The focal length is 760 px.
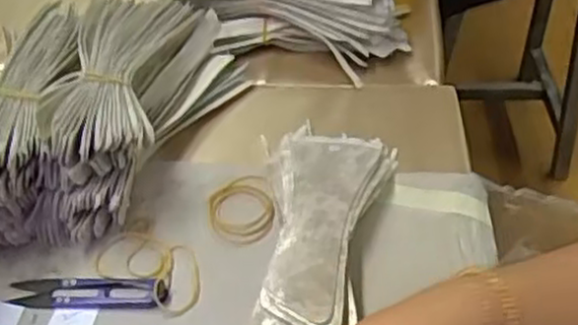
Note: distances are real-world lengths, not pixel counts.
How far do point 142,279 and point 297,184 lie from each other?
0.393 feet

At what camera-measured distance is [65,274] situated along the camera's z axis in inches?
19.79

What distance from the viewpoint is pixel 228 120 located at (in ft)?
2.050

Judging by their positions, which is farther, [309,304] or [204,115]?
[204,115]

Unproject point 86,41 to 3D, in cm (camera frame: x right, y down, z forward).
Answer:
(-14.8, -8.8, 55.4)

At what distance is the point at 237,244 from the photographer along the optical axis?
52.6cm

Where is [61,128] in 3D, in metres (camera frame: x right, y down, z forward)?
(-0.143, -0.021, 0.479)

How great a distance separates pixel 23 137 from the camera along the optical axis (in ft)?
1.541

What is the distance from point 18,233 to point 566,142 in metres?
1.267

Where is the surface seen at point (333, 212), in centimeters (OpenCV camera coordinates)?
(2.9, 3.3, 49.7)

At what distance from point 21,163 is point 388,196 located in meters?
0.260

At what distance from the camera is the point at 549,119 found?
160.7cm

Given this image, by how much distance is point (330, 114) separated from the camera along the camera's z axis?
659 mm

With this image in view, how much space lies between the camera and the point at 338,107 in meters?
0.655

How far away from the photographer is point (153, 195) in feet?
1.828

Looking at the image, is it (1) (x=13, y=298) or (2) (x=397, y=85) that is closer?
(1) (x=13, y=298)

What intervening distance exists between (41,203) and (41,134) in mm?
56

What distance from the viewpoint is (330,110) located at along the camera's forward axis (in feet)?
2.150

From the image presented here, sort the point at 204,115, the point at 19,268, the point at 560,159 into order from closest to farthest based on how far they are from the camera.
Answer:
the point at 19,268, the point at 204,115, the point at 560,159

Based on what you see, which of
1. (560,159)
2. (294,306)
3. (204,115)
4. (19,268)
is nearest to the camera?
(294,306)

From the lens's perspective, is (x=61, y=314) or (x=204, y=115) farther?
(x=204, y=115)

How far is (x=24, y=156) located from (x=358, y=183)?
21.8 centimetres

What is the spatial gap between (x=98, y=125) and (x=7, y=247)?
109 millimetres
